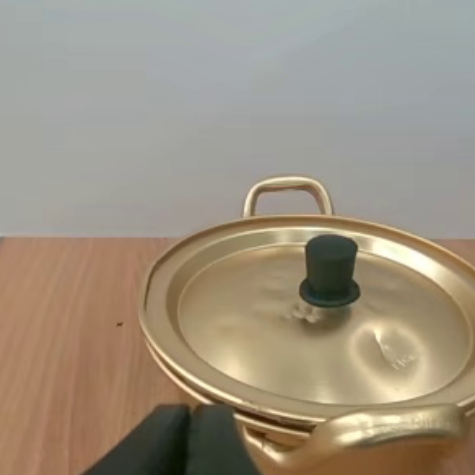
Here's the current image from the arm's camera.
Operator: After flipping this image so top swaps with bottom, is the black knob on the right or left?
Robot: Right.
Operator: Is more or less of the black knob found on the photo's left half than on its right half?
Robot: Less.
